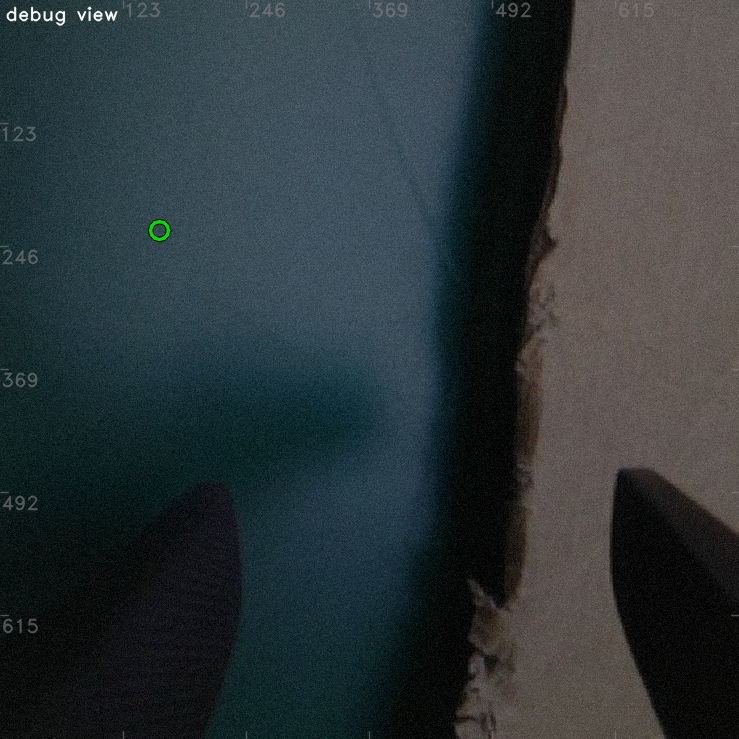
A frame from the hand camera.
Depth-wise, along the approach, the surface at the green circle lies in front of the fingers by 0.9 in.
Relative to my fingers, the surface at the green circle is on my left.
